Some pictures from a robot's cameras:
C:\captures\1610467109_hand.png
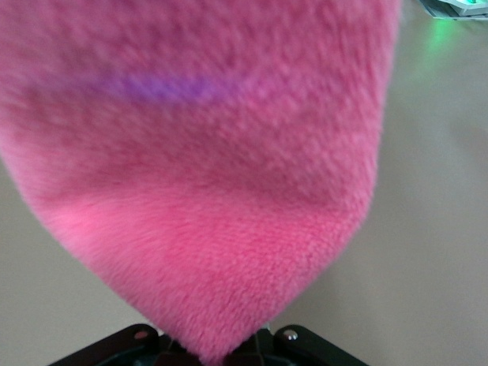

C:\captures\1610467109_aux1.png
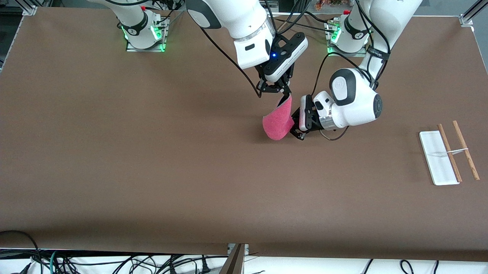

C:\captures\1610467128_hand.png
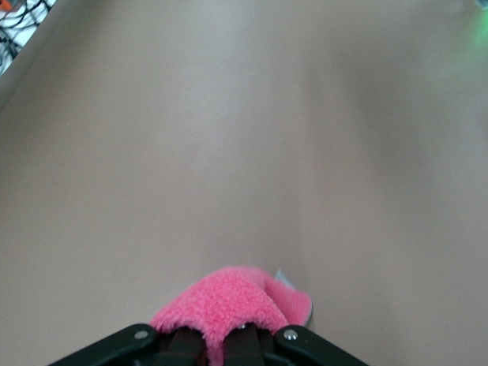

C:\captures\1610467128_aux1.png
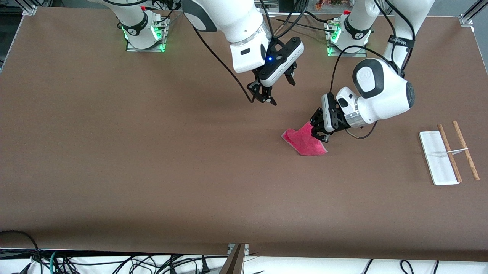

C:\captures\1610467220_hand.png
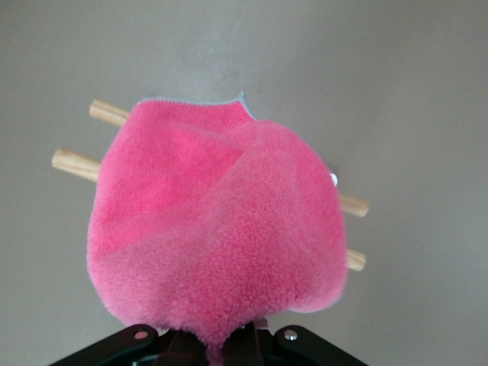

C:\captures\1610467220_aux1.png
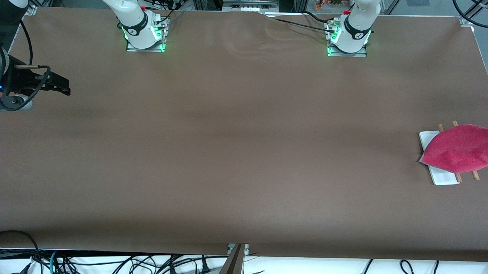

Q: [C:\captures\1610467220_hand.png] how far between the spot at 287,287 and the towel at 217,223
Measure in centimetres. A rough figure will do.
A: 4 cm.
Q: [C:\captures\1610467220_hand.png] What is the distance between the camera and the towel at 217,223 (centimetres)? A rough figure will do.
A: 12 cm.
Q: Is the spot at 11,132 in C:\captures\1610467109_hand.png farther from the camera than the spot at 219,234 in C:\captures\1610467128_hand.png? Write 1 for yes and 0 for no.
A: 0
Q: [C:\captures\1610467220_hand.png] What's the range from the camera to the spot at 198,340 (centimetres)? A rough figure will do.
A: 11 cm.
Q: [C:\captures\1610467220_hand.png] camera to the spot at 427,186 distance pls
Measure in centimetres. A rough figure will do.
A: 36 cm.
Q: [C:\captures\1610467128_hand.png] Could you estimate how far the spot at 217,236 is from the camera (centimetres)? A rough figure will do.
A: 38 cm.
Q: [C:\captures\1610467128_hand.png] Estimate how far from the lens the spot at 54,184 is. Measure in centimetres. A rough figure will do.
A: 42 cm.
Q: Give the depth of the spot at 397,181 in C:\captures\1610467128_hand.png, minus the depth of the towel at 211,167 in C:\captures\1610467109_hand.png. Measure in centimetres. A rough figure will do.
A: 30 cm.
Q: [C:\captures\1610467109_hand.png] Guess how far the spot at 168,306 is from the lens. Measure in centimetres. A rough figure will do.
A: 11 cm.
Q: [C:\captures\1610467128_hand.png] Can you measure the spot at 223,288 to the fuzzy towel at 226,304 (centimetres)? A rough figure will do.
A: 1 cm.
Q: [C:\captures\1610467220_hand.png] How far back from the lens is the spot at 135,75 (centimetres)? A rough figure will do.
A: 33 cm.
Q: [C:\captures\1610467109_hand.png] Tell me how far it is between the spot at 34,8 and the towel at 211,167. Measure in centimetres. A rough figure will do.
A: 7 cm.
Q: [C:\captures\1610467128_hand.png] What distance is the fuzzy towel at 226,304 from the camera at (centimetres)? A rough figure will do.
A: 12 cm.
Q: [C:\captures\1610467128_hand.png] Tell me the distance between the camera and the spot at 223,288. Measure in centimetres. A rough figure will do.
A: 13 cm.
